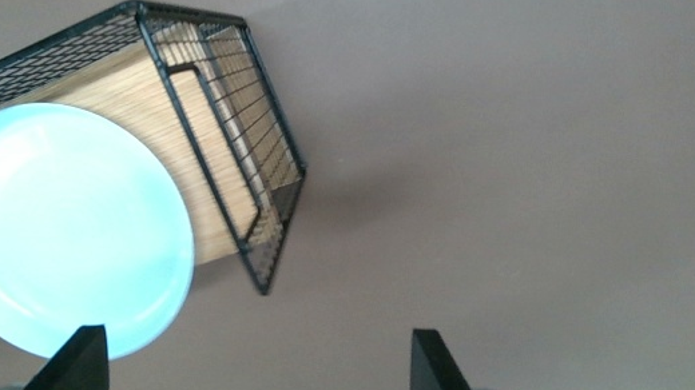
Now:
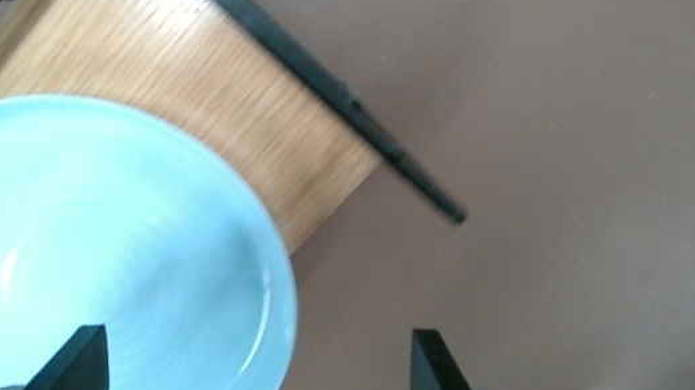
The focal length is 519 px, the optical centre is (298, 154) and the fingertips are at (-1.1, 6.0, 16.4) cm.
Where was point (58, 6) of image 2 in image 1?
[134, 68]
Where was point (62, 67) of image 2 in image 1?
[120, 100]
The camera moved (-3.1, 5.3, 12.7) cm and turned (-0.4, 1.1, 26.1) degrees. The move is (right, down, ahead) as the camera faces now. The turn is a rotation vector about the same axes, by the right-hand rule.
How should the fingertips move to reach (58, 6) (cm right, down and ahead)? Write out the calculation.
In image 1: (134, 68)
Lens distortion: small
Without the rotation = (134, 68) rotated by (0.4, -1.1, -26.1) degrees = (101, 148)
Parallax in y = 148 - 6 = 142 px
Pixels from centre = 148 - 154 = -6 px
Depth = (focal length * move down - pixels from centre * move ahead) / parallax = (519 * 5.3 - (-6) * 12.7) / 142 = (2750.7 - (-76.2)) / 142 = 2826.9 / 142 = 19.9 cm
Right of the camera = (x - centre x) * depth / focal length = (58 - 298) * 19.9 / 519 = -9.2 cm
Down from the camera = (y - centre y) * depth / focal length = (6 - 154) * 19.9 / 519 = -5.7 cm
Offset = (right, down, depth) - fingertips = (-9.2, -5.7, 19.9) - (-1.1, 6.0, 16.4) = (-8.1, -11.7, 3.5) cm
Between the fingers? no
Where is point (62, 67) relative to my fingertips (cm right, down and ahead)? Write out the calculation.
In image 1: (120, 100)
Lens distortion: small
Without the rotation = (120, 100) rotated by (0.4, -1.1, -26.1) degrees = (103, 183)
Parallax in y = 183 - 67 = 116 px
Pixels from centre = 183 - 154 = 29 px
Depth = (focal length * move down - pixels from centre * move ahead) / parallax = (519 * 5.3 - 29 * 12.7) / 116 = (2750.7 - 368.3) / 116 = 2382.4 / 116 = 20.5 cm
Right of the camera = (x - centre x) * depth / focal length = (62 - 298) * 20.5 / 519 = -9.3 cm
Down from the camera = (y - centre y) * depth / focal length = (67 - 154) * 20.5 / 519 = -3.4 cm
Offset = (right, down, depth) - fingertips = (-9.3, -3.4, 20.5) - (-1.1, 6.0, 16.4) = (-8.2, -9.4, 4.1) cm
Between the fingers? no
